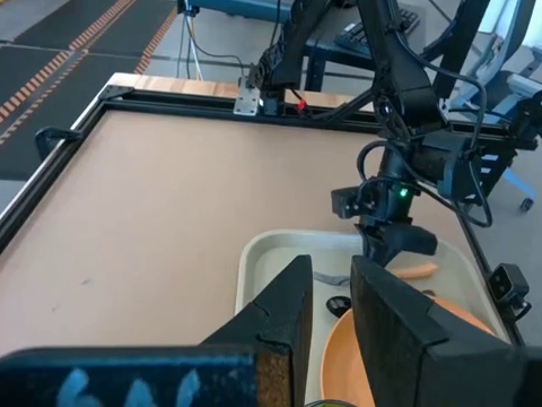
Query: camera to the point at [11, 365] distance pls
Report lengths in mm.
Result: 37 mm
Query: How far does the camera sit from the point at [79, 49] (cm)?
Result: 287.5 cm
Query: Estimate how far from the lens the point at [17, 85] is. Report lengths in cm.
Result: 244.7 cm
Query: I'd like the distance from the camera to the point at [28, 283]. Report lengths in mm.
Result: 525 mm
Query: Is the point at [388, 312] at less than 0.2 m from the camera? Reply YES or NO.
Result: YES
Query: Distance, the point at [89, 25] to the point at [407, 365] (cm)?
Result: 381.9 cm
